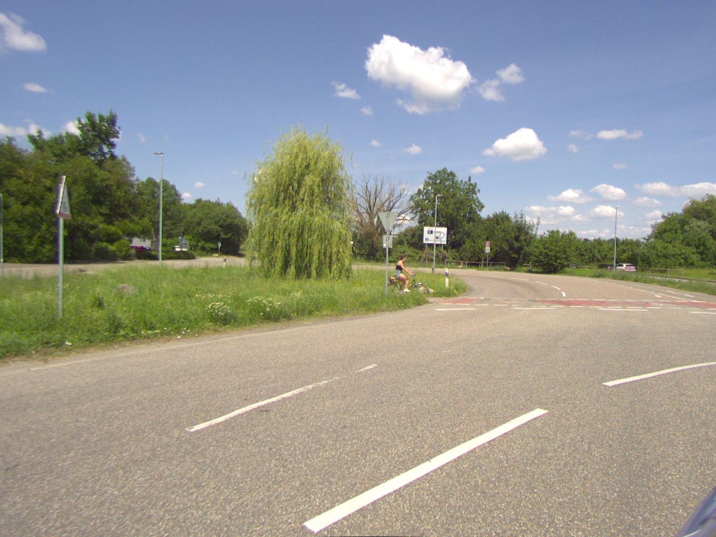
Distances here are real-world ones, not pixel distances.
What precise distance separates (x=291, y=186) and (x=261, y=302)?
17456mm

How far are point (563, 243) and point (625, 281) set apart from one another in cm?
1343

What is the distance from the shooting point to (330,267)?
91.6 ft

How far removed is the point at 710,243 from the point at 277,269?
75.6 metres

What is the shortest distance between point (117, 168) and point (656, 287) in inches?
1947

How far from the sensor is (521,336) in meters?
8.84

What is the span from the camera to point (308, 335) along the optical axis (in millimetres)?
8957

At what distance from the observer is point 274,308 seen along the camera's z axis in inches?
428

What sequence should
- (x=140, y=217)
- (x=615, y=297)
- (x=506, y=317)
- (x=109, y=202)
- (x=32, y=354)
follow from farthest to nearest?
1. (x=140, y=217)
2. (x=109, y=202)
3. (x=615, y=297)
4. (x=506, y=317)
5. (x=32, y=354)

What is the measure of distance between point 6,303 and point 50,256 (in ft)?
101

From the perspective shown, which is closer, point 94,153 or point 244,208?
point 244,208

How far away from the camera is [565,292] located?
71.5 feet

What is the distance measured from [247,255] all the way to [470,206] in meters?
50.4

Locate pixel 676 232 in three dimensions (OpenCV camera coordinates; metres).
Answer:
(53.67, -5.94, 72.89)

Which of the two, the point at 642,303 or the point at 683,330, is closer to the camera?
the point at 683,330

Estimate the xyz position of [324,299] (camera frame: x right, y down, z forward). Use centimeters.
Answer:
(-96, 84, 1275)

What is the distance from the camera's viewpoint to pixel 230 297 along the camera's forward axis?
1126 cm

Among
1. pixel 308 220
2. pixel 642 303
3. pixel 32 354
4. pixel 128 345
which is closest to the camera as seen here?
pixel 32 354

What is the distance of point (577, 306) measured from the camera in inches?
598

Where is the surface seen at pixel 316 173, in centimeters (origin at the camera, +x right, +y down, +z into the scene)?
(-254, -561, 2727)

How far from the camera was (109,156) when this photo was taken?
169ft

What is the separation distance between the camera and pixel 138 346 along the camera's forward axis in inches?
305
